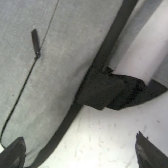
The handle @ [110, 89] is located 5.1 cm from the end effector's fingertips.
